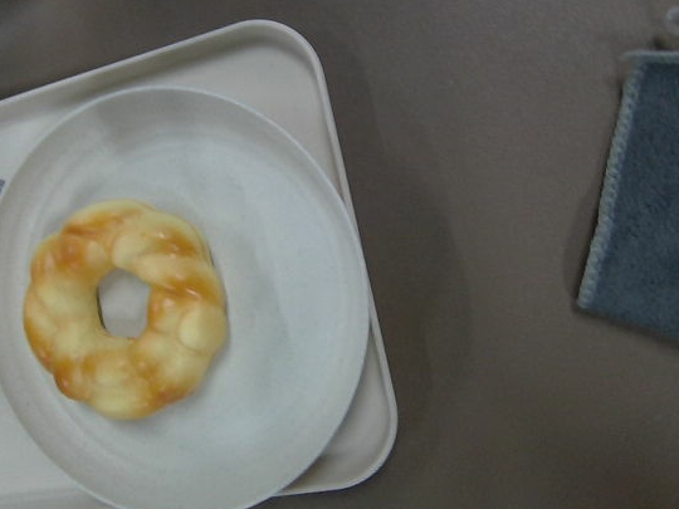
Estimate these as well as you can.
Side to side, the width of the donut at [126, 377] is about 10 cm.
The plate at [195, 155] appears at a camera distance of 30 cm.
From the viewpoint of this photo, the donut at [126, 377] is 28 cm away.
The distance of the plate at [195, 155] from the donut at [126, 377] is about 11 cm.
